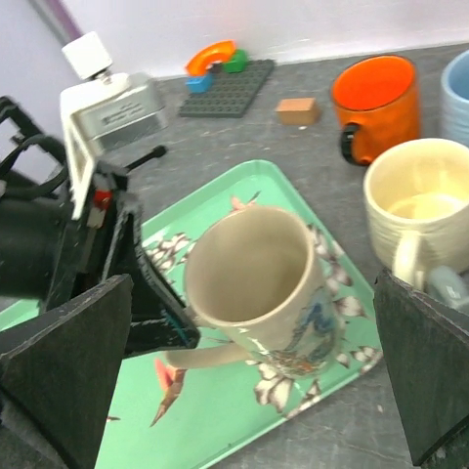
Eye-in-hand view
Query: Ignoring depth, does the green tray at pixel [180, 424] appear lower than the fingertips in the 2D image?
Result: Yes
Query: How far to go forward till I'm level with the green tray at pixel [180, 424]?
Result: ~26 millimeters
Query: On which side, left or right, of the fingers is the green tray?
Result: Left
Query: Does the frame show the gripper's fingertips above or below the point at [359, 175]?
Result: Below
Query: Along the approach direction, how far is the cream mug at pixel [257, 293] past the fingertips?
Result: ~89 millimeters
